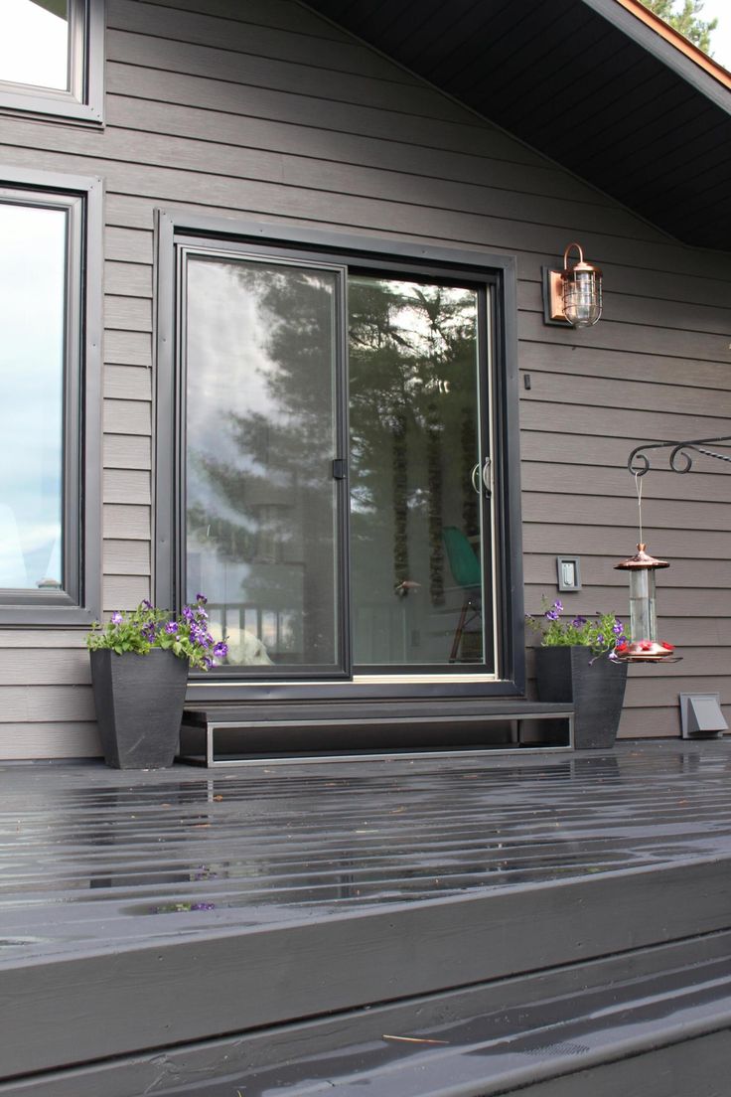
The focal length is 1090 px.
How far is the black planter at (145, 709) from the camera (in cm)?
339.6
